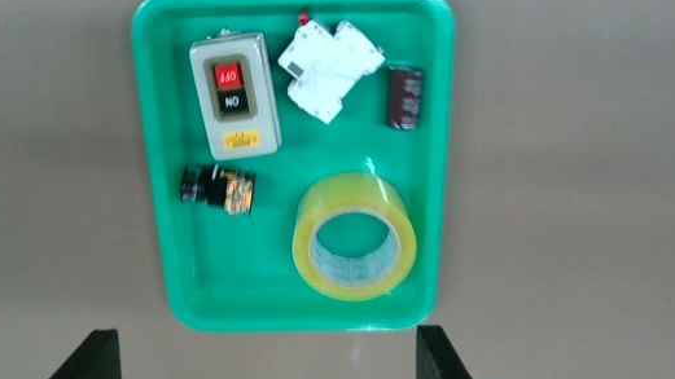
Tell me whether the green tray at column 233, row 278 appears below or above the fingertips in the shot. above
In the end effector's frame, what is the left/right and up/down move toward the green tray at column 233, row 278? 0.061 meters to the left / 0.104 meters down
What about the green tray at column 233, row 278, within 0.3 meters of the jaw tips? no
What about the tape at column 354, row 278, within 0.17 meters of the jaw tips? no
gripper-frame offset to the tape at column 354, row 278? 0.059 meters to the right / 0.088 meters down / 0.301 meters forward
